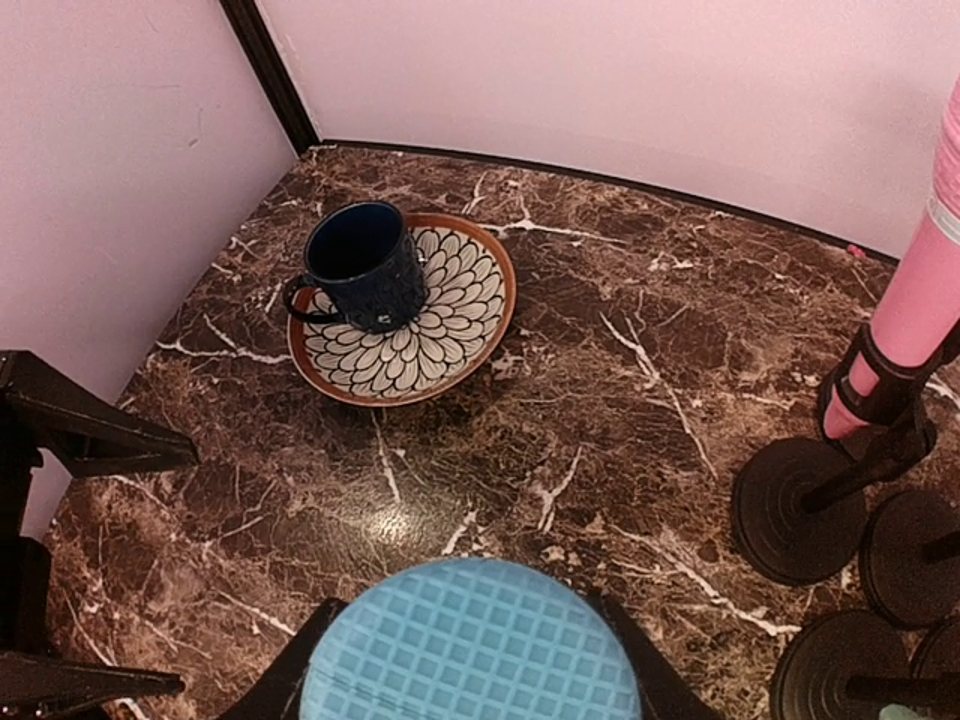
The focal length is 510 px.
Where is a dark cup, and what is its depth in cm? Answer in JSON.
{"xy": [351, 248], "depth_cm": 43.8}
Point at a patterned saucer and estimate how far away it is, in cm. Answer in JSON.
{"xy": [405, 366], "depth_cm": 43.1}
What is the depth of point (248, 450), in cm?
42.9
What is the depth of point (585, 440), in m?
0.379
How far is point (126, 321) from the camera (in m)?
0.530
